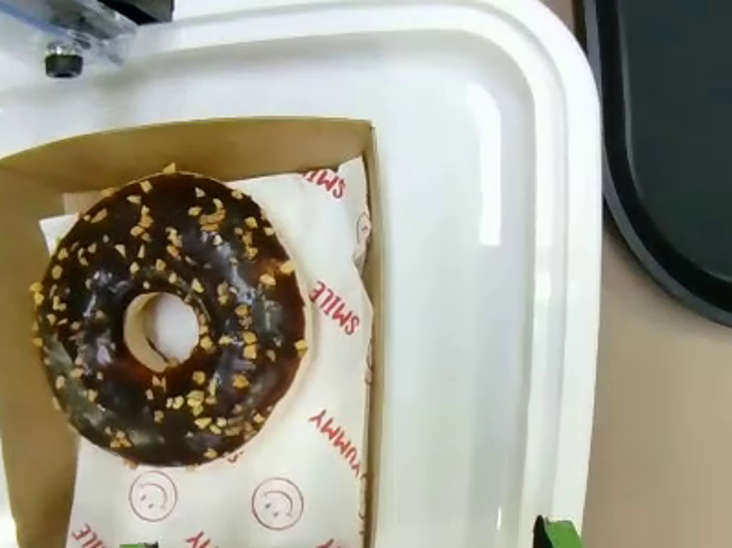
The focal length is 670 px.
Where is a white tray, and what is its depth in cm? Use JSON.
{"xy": [473, 85], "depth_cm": 18.9}
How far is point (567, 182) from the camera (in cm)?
17.5
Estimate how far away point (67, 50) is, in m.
0.176
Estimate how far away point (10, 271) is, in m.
0.217
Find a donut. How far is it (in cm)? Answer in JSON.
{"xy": [183, 236], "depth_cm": 19.1}
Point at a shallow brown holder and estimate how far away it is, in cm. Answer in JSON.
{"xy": [41, 182], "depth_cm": 22.0}
